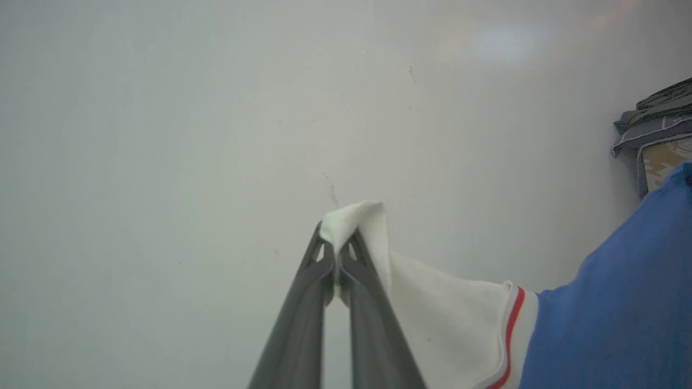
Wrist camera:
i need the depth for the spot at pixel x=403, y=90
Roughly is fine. 72 cm.
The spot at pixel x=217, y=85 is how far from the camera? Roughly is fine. 62 cm.
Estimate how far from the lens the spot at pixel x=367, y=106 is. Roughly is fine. 69 cm.
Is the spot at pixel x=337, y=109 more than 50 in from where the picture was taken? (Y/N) N.
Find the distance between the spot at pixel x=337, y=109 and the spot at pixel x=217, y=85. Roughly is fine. 29 cm.
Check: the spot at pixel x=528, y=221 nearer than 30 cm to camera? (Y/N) N.
